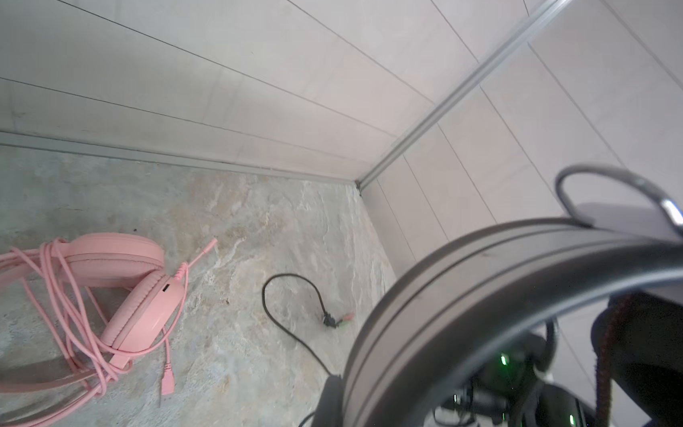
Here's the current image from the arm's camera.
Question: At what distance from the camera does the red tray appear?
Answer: no red tray in this image

Question: Need depth of the pink headset from the camera.
Answer: 30.2cm

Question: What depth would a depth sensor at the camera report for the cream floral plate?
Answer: no cream floral plate in this image

Question: Give me the direct distance from the point at 544,194 to the point at 299,265.
Answer: 59.3cm

